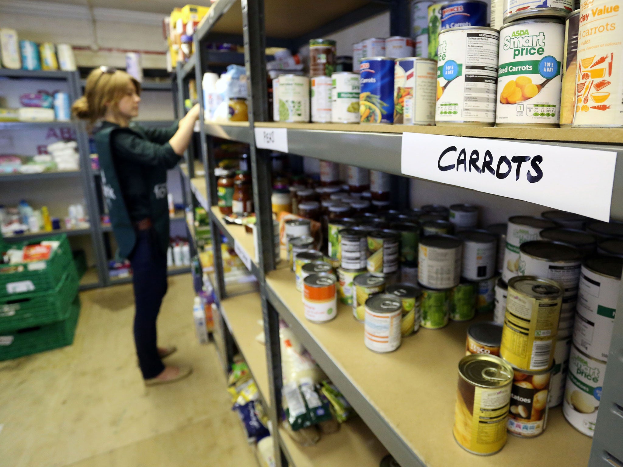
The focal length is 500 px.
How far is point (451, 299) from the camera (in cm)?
96.3
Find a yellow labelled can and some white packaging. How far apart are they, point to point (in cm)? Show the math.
Yellow labelled can: pixel (482, 403), depth ~ 61.6 cm
White packaging: pixel (530, 73), depth ~ 51.4 cm
Offset in the image plane ~ 37.7 cm
Depth offset = 61.6 - 51.4 = 10.2 cm
Distance = sqrt(offset in the image plane**2 + depth offset**2) = sqrt(37.7**2 + 10.2**2) = 39.1 cm
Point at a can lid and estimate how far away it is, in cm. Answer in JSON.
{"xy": [485, 370], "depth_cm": 66.0}
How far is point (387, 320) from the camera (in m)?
0.849
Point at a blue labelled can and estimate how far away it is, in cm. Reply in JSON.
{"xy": [376, 90], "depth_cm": 74.6}
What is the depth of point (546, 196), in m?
0.443
